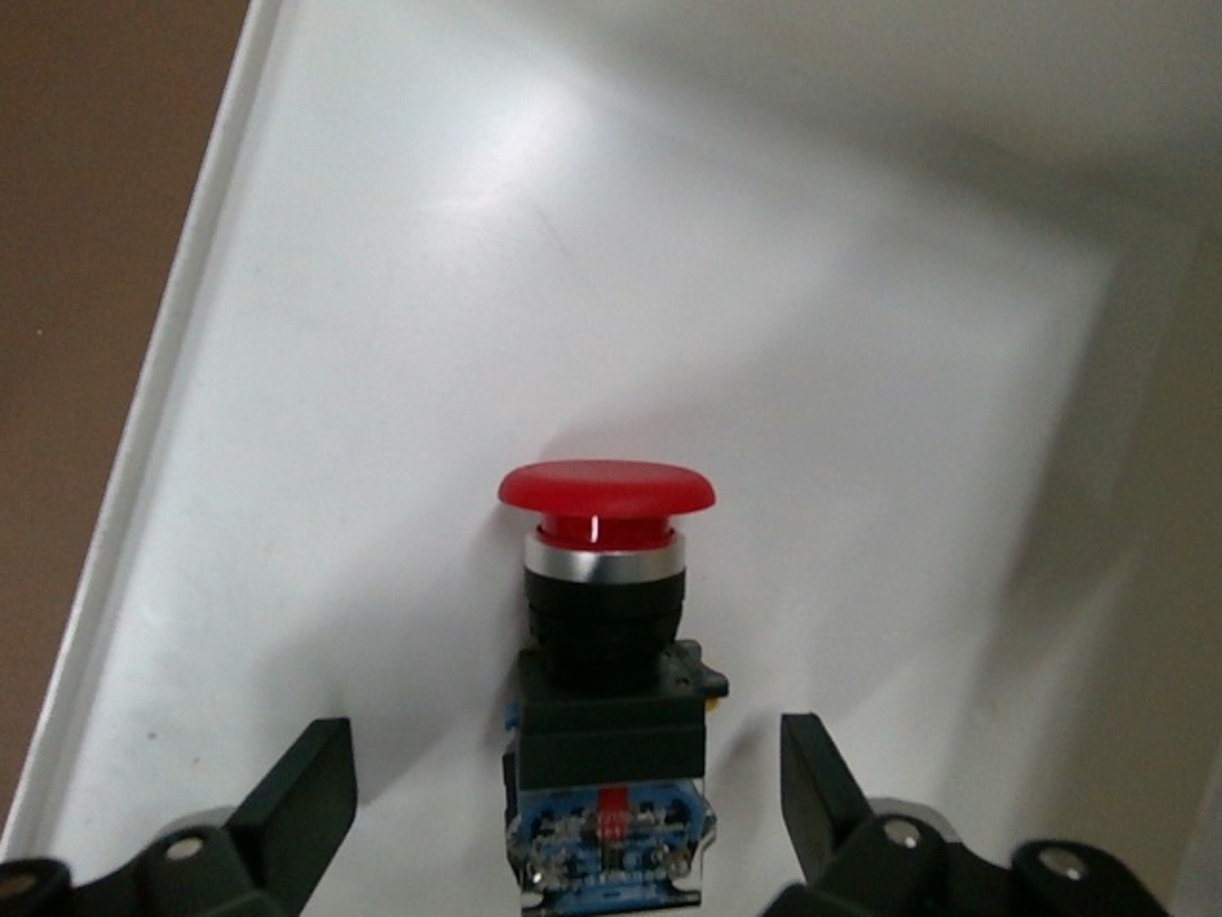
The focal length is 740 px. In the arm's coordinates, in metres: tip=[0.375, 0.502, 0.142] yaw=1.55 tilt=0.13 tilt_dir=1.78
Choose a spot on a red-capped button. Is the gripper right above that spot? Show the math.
Red-capped button: pixel (600, 505)
Going straight down, the gripper lands at: (566, 730)
Error right in the image ≈ 0.004 m
Error up in the image ≈ 0.056 m
Image right, in the arm's axes = (cos(yaw), sin(yaw)) = (cos(1.55), sin(1.55)) = (0.021, 1.000)
Image up, in the arm's axes = (-sin(yaw), cos(yaw)) = (-1.000, 0.021)
Move = error right * image right + error up * image up = 0.004 * (0.021, 1.000) + 0.056 * (-1.000, 0.021) = (-0.056, 0.005) m
Goal = tip + move = (0.375, 0.502) + (-0.056, 0.005) = (0.319, 0.507) m
Distance to move = sqrt((-0.056)^2 + 0.005^2) = 0.056 m
Lined up (within 0.02 m)? 0.056 >= 0.02, so no
